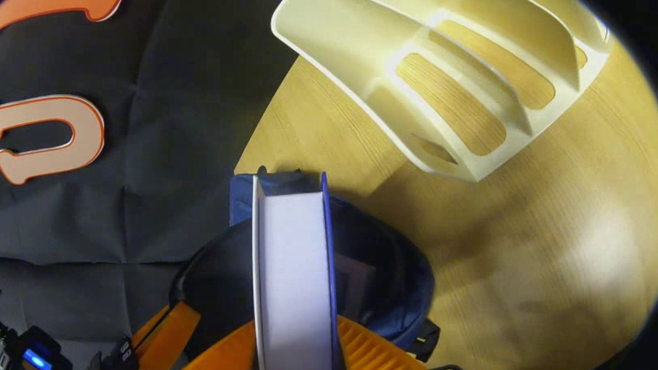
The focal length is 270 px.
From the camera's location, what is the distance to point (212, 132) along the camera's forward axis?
0.575 meters

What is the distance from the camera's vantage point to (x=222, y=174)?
721mm

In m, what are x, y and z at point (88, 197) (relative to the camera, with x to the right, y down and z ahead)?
(-0.625, 0.019, 0.467)

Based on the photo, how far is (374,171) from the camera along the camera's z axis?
1.189 ft

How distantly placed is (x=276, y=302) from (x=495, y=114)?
28.2 centimetres

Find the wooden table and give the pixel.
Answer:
(577, 233)

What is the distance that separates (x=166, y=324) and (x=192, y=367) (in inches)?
3.37

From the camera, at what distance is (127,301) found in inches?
19.92

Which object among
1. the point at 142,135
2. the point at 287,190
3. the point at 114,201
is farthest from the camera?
the point at 114,201

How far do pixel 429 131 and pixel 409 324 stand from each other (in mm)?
265

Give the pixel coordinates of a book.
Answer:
(293, 314)

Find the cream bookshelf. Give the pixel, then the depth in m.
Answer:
[456, 46], 0.250 m

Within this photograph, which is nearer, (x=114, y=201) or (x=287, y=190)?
(x=287, y=190)

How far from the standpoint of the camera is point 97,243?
0.510 m

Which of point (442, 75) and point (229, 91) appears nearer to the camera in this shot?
point (442, 75)

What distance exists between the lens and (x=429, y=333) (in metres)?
0.266

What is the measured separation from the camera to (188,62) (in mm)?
373

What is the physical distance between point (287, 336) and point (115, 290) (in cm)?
75.9

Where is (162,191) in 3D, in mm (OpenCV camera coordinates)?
(-458, 10, 613)

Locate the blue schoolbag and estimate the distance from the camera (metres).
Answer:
(391, 290), 0.290 metres

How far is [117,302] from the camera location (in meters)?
0.483
